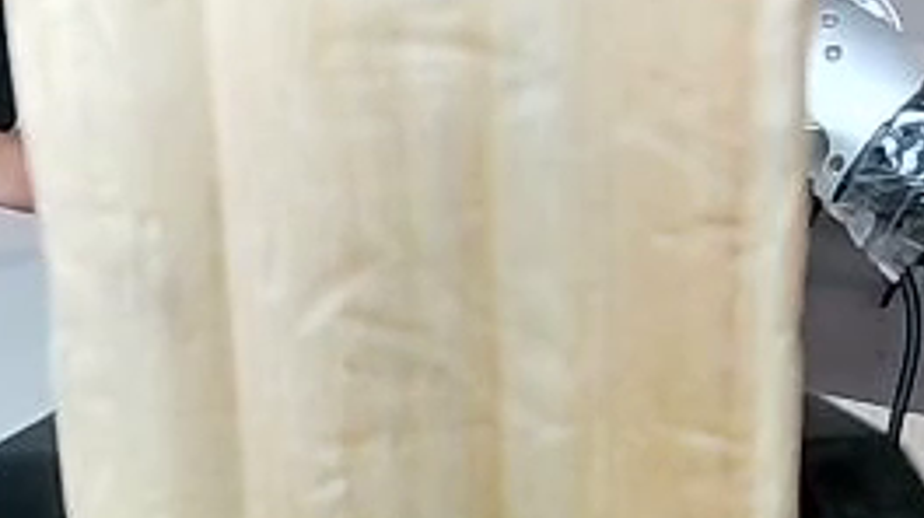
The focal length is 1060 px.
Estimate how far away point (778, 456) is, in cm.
6.1
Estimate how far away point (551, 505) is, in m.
0.061
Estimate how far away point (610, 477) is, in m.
0.060
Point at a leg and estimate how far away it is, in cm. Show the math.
Position in the image: (407, 260)
Opposite edges: (47, 255), (803, 255)
Span in the image = 803 - 47 = 756 px
Real span ~ 4.3 cm
Distance from the camera = focal length * real span / span in the image = 1060 * 4.3 / 756 = 6.0 cm
